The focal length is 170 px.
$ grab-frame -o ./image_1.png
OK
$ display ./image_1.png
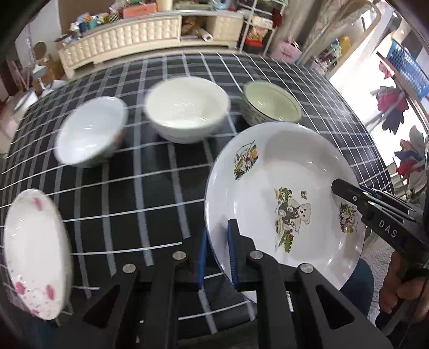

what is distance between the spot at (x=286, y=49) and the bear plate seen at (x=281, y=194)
180.8 cm
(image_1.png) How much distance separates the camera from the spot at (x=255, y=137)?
14.4 cm
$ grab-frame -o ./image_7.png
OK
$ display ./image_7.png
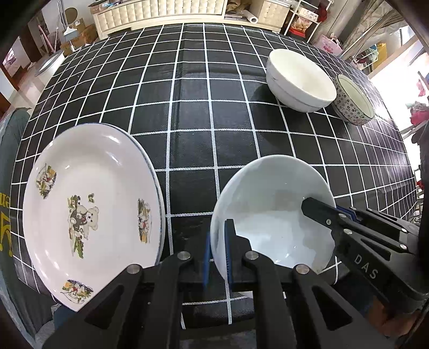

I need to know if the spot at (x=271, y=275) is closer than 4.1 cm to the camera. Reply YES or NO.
NO
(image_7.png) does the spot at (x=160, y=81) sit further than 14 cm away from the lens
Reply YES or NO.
YES
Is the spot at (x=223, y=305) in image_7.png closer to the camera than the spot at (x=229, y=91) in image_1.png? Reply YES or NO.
YES
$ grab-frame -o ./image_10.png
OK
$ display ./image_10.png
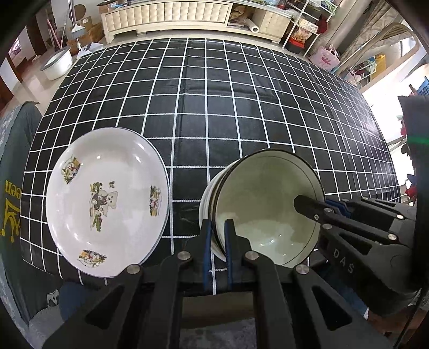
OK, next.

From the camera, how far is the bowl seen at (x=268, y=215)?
15.1 cm
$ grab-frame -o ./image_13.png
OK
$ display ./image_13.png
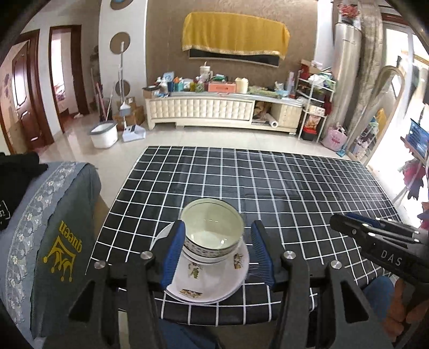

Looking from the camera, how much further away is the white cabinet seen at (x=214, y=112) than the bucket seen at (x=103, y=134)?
35.5 cm
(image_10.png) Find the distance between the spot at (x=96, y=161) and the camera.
17.6 cm
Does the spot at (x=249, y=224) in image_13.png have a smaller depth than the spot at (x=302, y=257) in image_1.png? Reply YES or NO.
NO
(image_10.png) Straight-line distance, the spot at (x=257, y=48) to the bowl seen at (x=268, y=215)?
47.7 cm
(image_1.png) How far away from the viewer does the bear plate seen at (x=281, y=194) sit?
15.4 cm
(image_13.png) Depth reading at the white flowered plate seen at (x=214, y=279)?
26.2 cm
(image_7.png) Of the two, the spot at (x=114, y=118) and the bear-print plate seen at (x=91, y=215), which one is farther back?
The spot at (x=114, y=118)
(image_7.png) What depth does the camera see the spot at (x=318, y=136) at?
20.6 cm
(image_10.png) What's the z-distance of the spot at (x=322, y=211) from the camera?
11.2 cm
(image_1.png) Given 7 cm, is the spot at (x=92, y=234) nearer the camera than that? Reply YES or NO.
NO
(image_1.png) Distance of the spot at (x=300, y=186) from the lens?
15.9 cm
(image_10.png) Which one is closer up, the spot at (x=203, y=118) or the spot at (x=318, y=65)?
The spot at (x=203, y=118)
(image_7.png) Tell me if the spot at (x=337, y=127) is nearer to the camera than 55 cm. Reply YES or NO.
YES
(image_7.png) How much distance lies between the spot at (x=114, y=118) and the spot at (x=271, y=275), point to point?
23.0 cm
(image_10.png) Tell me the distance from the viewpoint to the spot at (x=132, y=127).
22.7 cm
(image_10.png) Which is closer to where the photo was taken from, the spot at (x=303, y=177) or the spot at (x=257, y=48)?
The spot at (x=303, y=177)
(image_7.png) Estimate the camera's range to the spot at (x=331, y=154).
20.1 cm
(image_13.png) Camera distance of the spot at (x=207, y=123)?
169.3 cm
